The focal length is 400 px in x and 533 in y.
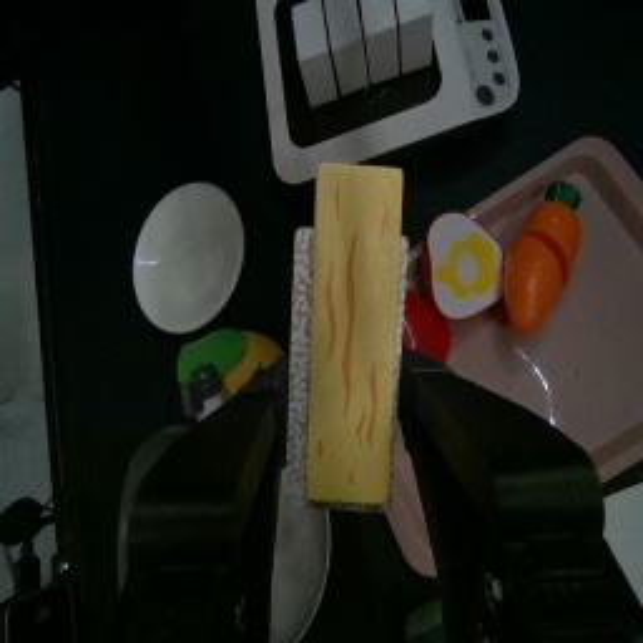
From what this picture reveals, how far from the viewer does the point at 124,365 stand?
0.319 metres

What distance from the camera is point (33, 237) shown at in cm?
37.4

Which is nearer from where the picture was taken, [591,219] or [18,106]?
[591,219]

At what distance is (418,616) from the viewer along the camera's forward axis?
0.763 feet

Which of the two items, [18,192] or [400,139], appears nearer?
[400,139]

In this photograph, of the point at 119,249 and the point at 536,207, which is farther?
the point at 119,249

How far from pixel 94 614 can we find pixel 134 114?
0.325 meters

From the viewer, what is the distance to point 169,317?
31.3 centimetres

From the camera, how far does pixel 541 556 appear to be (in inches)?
2.76

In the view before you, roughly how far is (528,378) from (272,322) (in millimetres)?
177

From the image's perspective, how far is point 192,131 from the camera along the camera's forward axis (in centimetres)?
35.9

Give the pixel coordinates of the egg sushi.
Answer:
(355, 332)

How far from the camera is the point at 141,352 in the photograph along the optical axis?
318mm

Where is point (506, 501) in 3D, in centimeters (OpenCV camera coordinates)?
(3.3, 2.5, 7.1)

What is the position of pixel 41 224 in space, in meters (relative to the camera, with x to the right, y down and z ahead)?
(-0.272, -0.068, 0.376)

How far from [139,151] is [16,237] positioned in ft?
0.456

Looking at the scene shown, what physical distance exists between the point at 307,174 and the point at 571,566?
0.245m

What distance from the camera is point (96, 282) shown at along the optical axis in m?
0.345

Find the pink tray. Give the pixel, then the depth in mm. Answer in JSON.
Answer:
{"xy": [611, 307], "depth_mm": 248}
